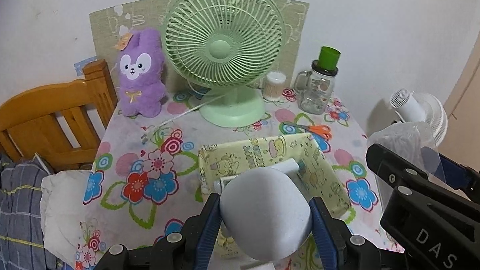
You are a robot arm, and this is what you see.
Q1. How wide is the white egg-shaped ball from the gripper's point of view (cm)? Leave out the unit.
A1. 4.5

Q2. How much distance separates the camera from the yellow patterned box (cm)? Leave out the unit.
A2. 33.6

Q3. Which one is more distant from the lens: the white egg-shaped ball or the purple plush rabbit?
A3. purple plush rabbit

